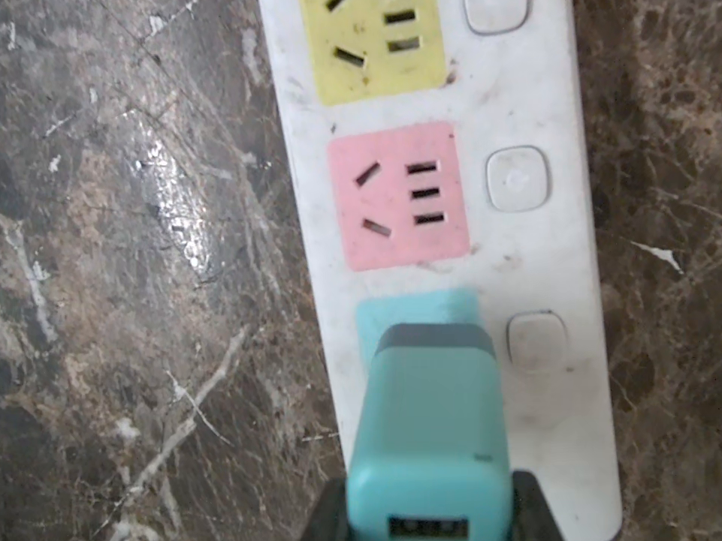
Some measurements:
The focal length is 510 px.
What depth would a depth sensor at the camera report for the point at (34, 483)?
Approximately 22.3 cm
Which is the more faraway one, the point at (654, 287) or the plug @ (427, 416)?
The point at (654, 287)
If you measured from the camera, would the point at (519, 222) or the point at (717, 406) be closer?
The point at (519, 222)
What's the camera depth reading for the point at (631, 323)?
Approximately 15.5 cm
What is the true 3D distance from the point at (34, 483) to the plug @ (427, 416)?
Approximately 19.9 cm
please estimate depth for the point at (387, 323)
Approximately 14.1 cm
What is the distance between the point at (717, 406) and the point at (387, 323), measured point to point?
Approximately 11.4 cm
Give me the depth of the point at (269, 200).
Approximately 17.1 cm
